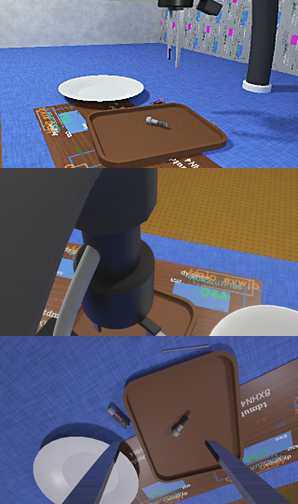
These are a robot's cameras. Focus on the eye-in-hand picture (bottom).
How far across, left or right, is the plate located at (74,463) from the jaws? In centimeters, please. left 19.3 cm
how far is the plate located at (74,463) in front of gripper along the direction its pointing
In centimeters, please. 12.0 cm
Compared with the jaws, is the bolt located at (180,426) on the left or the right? right
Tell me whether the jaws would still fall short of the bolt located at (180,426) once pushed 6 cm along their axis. yes
